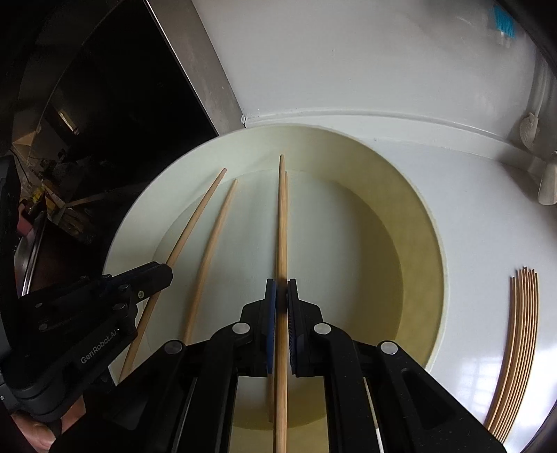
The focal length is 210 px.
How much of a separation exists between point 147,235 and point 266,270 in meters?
0.150

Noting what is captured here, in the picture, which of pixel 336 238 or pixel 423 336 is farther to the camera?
pixel 336 238

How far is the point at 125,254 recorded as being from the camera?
0.188 metres

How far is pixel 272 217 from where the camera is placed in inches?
8.12

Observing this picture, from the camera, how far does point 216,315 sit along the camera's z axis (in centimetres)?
17.3

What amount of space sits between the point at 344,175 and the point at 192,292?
0.183 metres

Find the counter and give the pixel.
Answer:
(477, 325)

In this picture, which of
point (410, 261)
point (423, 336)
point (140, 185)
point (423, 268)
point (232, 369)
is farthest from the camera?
point (140, 185)

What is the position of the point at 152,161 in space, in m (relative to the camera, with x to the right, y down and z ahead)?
(-0.202, -0.119, 0.283)

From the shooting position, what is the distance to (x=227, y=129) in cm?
24.9

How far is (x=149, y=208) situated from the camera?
8.23 inches

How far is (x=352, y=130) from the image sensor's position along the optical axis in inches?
10.31

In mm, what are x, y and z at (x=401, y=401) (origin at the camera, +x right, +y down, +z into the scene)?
(34, 46, 38)

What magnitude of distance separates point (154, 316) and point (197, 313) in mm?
57

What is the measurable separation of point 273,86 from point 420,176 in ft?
0.731

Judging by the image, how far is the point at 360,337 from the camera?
0.452ft

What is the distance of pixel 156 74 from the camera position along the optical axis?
0.151 m

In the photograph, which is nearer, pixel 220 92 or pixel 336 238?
pixel 336 238
